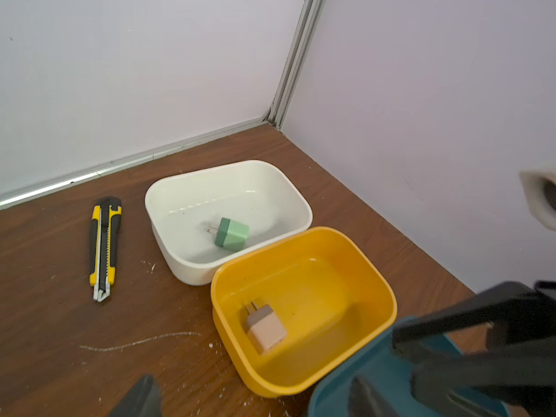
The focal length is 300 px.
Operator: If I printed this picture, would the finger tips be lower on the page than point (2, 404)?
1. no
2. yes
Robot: 1
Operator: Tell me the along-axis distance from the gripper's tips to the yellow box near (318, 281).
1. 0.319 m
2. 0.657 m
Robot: 1
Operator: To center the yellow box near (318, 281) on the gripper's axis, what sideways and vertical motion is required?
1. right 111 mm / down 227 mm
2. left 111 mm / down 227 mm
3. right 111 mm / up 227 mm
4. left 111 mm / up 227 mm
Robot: 1
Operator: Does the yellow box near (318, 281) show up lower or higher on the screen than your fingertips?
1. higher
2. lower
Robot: 1
